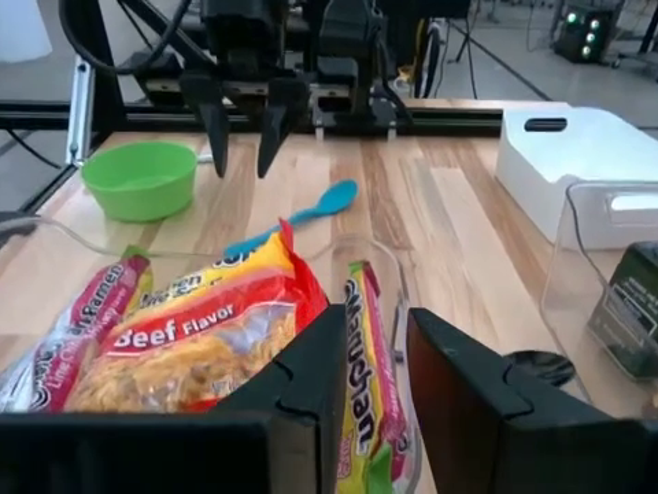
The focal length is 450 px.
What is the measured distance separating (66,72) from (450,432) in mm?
4216

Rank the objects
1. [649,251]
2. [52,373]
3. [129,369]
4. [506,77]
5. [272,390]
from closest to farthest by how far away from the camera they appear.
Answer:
[272,390]
[129,369]
[52,373]
[649,251]
[506,77]

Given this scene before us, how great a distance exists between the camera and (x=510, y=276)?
414mm

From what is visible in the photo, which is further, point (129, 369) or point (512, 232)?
point (512, 232)

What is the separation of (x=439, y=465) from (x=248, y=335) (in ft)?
0.38

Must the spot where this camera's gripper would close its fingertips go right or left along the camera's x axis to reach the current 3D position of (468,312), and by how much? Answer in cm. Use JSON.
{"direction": "right", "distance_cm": 10.5}

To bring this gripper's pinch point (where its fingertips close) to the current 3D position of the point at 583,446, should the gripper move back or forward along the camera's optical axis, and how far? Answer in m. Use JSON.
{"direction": "back", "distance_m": 0.067}

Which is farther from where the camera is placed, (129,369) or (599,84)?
(599,84)

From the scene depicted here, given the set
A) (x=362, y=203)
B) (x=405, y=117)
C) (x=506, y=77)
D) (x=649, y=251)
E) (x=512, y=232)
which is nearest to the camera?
(x=649, y=251)

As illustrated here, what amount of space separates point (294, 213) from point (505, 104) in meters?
0.52

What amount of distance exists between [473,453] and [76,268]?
428 millimetres

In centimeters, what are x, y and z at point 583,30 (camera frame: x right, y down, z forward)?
(250.2, -212.5, 431.4)

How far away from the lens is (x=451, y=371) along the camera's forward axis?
0.07 meters

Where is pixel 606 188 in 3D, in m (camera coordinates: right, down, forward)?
(0.251, -0.053, 0.396)

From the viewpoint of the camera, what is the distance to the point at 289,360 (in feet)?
0.24

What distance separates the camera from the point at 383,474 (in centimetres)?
16.9

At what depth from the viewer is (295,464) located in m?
0.04

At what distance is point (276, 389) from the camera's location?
0.213 feet

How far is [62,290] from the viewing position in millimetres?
386

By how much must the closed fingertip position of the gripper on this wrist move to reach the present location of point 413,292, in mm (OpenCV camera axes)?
(62, 21, 283)

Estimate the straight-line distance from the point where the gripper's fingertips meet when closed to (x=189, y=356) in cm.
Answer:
10.0

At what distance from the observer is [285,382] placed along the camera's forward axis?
6.7 cm

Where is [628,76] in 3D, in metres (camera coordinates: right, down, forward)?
(2.799, -1.596, 4.085)

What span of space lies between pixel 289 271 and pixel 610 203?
0.34 m

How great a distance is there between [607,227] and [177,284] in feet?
1.30

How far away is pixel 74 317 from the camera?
9.32 inches
